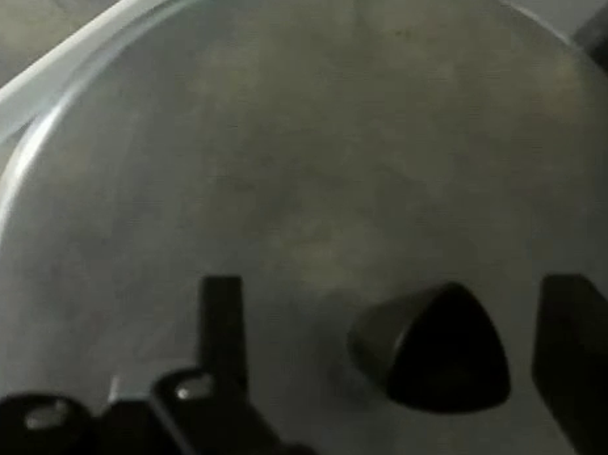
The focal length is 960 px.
(1) If I'm looking through this camera, how far away is point (587, 126)? Use centimetres.
Solution: 20.3 centimeters
(2) what is distance of point (479, 3) to the camera
Use centimetres.
Solution: 20.0 centimeters
(3) Estimate the distance that separates point (542, 134) and point (587, 126). Use centimetres.
Solution: 1.0 centimeters
(4) Looking at this photo, would you say point (212, 296) is nearer to the camera than point (323, 100)? Answer yes or no.
Solution: Yes
(5) Point (478, 266) and point (323, 100): distance? Use centimetres.
Solution: 4.5 centimeters
(6) Please determine how far apart point (212, 296) and point (479, 3) are. Use centimetres.
Solution: 9.0 centimeters
(7) camera to point (478, 266) distance pls
Use centimetres.
Solution: 19.4 centimeters
